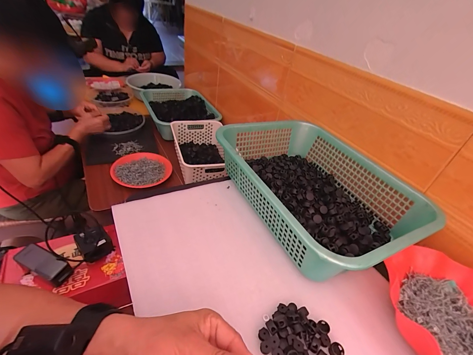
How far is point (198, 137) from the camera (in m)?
0.88
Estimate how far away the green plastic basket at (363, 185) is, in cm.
50.2
